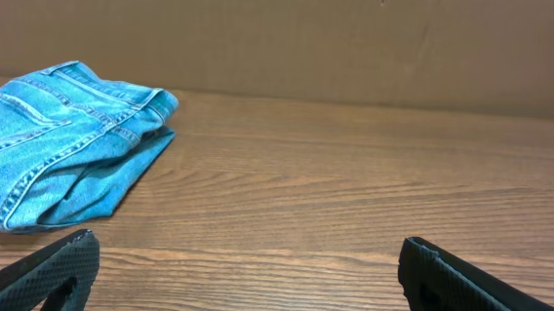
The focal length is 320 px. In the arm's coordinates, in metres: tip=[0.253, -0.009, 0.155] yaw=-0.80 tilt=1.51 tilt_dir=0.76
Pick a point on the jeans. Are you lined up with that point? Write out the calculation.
Jeans: pixel (50, 144)
Where the gripper would land if it went straight down: below the image
Error right in the image ≈ -0.185 m
Error up in the image ≈ 0.197 m
Image right, in the arm's axes = (cos(yaw), sin(yaw)) = (cos(-0.80), sin(-0.80)) = (0.697, -0.717)
Image up, in the arm's axes = (-sin(yaw), cos(yaw)) = (0.717, 0.697)
Move = error right * image right + error up * image up = -0.185 * (0.697, -0.717) + 0.197 * (0.717, 0.697) = (0.012, 0.270) m
Target = tip + move = (0.253, -0.009) + (0.012, 0.270) = (0.265, 0.261) m
Length of the move = sqrt(0.012^2 + 0.270^2) = 0.270 m
Lined up (within 0.02 m)? 0.270 >= 0.02, so no
